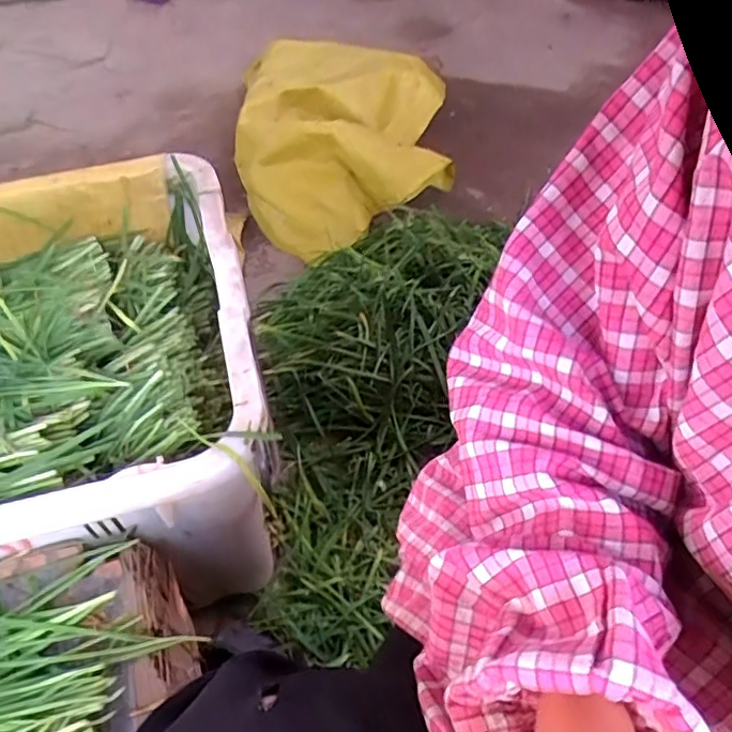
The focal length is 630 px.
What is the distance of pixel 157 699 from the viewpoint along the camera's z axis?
46.4 cm

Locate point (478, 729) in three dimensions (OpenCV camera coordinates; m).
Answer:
(0.042, 0.134, 0.231)

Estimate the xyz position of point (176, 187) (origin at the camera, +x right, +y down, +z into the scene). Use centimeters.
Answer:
(-22.7, -21.3, 75.2)

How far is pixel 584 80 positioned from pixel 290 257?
36.11 inches

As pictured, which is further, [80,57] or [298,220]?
[80,57]

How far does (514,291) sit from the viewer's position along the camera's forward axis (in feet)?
1.005

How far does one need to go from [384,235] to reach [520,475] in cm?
85.4

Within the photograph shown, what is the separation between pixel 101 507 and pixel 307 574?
373 millimetres

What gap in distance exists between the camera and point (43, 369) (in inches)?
24.62

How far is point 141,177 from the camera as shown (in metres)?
0.755

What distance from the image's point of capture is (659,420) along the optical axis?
289 millimetres

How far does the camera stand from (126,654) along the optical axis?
1.559ft

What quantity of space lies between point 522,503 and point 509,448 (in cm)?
2.5

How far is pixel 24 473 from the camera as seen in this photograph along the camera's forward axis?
0.521m

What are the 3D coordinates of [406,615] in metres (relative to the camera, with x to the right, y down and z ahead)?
(0.023, 0.146, 0.368)

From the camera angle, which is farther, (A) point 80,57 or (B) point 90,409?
(A) point 80,57

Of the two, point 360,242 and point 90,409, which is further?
point 360,242

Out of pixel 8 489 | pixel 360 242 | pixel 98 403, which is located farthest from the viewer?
pixel 360 242

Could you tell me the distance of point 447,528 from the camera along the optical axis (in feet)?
1.286

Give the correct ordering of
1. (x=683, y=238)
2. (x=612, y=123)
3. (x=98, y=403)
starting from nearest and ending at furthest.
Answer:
(x=683, y=238), (x=612, y=123), (x=98, y=403)

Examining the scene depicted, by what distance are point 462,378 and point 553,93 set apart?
57.21 inches

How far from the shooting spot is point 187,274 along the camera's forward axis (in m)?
0.780

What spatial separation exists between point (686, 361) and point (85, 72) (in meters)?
1.819
